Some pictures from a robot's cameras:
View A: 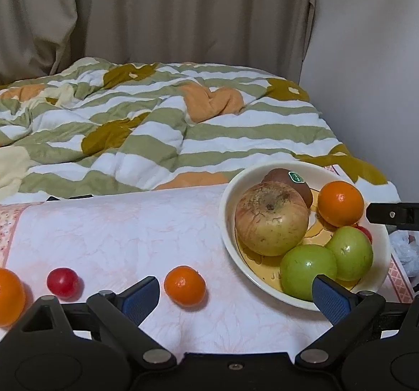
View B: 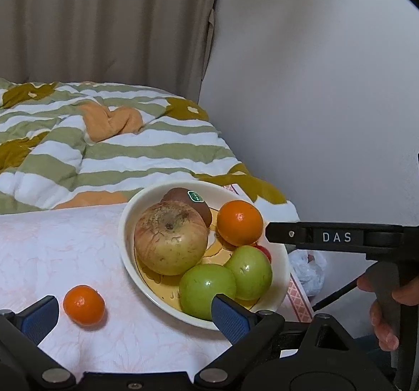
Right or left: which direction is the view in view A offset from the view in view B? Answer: left
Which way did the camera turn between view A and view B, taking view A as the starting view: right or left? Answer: right
